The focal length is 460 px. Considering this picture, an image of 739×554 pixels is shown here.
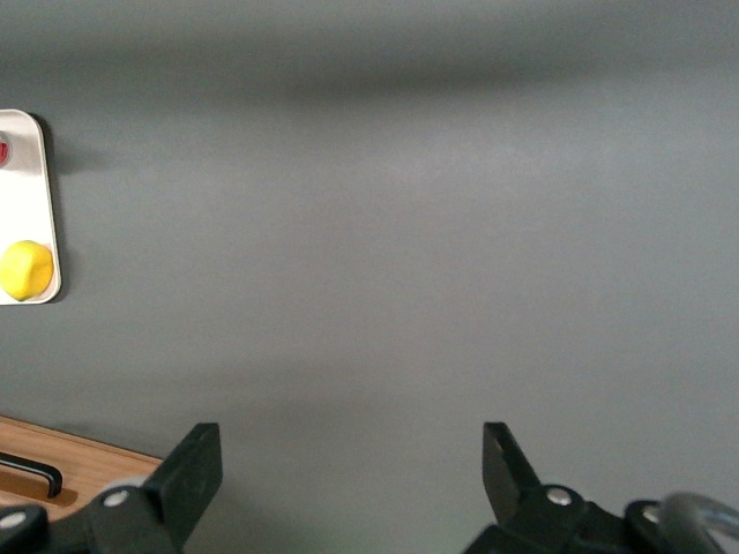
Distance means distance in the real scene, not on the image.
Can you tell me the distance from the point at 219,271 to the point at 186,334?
0.326 ft

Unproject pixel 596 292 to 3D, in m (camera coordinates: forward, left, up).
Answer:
(0.609, -0.291, -0.025)

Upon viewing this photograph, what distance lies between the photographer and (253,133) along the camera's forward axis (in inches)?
23.10

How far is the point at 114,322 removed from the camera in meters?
0.63

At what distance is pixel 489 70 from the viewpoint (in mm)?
573

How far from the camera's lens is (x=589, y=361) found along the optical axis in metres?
0.62

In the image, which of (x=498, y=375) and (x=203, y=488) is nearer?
(x=203, y=488)

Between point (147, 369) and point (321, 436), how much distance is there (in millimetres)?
259

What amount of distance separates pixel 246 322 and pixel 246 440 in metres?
0.17

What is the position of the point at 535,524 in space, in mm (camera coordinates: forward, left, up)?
(93, -32, -50)

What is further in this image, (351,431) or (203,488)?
(351,431)

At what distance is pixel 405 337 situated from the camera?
62.5 centimetres

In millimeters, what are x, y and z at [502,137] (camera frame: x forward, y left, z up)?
(582, -160, 172)

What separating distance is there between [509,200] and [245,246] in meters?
0.35

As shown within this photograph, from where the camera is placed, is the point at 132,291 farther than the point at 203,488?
Yes

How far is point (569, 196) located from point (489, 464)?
0.53 m

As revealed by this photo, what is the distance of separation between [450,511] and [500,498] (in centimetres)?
62.2

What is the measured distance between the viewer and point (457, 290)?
24.14 inches

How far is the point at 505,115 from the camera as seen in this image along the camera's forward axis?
1.899 feet

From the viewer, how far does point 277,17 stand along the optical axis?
56.6 centimetres

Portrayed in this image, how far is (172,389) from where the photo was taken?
0.64m
